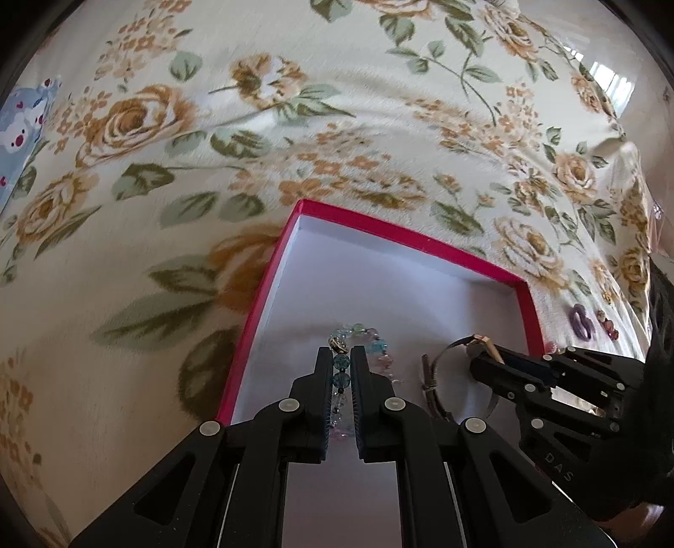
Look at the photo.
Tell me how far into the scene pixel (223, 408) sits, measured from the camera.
~9.3 cm
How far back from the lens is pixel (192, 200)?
~19.0 cm
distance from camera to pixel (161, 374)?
~11.1 cm
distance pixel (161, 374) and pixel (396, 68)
~43.4 cm
